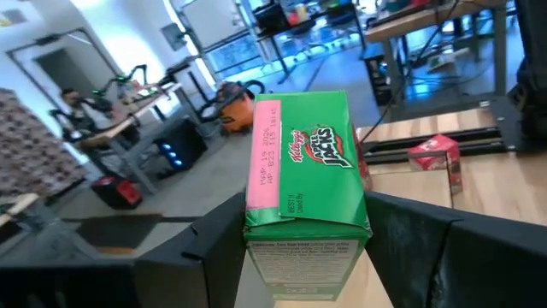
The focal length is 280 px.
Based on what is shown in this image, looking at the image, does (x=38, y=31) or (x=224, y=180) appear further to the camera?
(x=38, y=31)

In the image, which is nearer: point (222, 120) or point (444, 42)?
point (444, 42)

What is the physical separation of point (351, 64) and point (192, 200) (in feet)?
9.148

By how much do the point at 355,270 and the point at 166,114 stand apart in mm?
3788

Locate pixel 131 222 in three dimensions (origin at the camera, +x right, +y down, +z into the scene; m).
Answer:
(-1.568, 0.711, 2.968)

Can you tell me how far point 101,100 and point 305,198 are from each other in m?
3.490

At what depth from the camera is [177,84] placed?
11.814 feet

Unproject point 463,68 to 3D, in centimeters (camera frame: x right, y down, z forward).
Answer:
(169.7, -79.8, 248.0)

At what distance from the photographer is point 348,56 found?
13.759ft

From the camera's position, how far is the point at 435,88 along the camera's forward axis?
7.984 ft

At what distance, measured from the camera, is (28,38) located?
11.232 feet

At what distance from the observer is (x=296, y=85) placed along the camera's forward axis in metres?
4.092

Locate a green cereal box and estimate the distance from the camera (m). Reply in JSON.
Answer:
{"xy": [307, 167], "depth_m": 0.102}

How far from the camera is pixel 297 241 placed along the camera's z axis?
93 mm

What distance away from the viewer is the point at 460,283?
5.2cm

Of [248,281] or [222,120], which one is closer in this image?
[248,281]

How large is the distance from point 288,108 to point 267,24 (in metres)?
4.493

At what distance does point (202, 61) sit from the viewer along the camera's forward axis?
4.694m

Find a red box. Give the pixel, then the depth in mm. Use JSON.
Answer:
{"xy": [436, 159], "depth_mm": 475}
